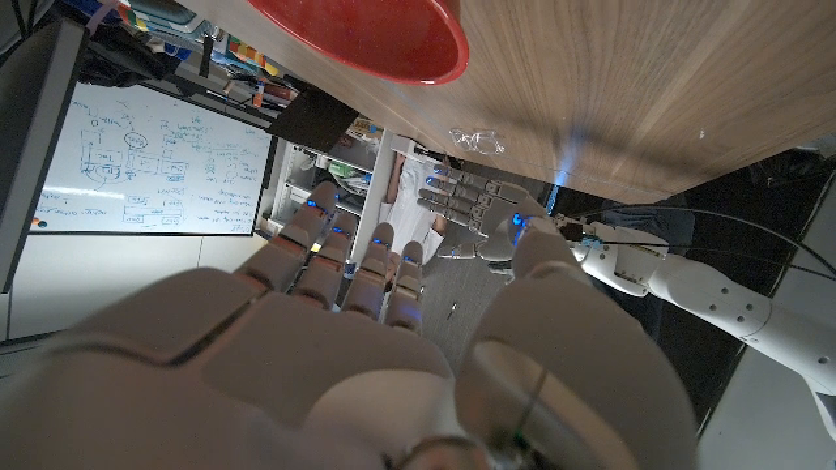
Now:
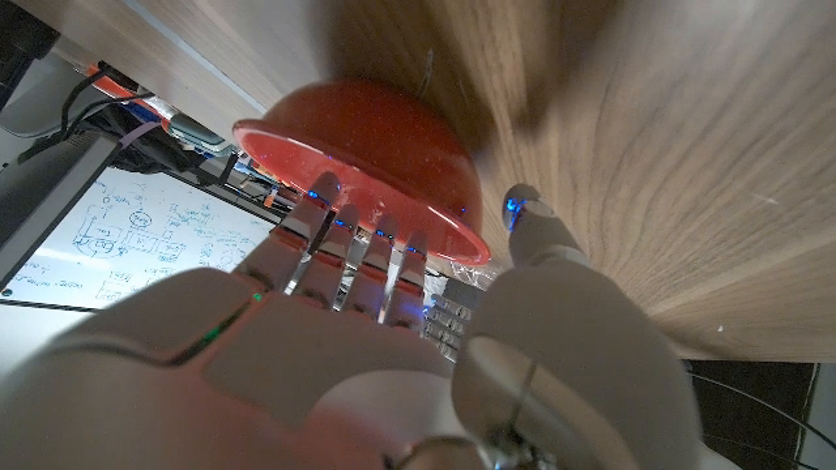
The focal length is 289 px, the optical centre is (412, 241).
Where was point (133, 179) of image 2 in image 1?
[113, 96]
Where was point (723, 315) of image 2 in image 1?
[702, 112]
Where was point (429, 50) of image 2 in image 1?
out of view
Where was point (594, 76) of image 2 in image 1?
out of view
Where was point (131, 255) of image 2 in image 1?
[140, 178]
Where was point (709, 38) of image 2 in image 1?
out of view
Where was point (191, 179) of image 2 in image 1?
[172, 90]
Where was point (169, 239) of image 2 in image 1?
[170, 158]
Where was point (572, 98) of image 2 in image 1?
out of view
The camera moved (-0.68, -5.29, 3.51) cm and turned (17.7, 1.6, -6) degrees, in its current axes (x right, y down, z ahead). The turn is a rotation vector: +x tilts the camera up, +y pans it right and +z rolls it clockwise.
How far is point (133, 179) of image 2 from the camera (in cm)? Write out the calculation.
In image 1: (113, 96)
Lens distortion: small, but non-square pixels can throw off triangulation
Depth ≈ 148.3 cm
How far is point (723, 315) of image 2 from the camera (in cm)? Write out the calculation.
In image 1: (702, 112)
Lens distortion: small, but non-square pixels can throw off triangulation
Depth ≈ 24.3 cm
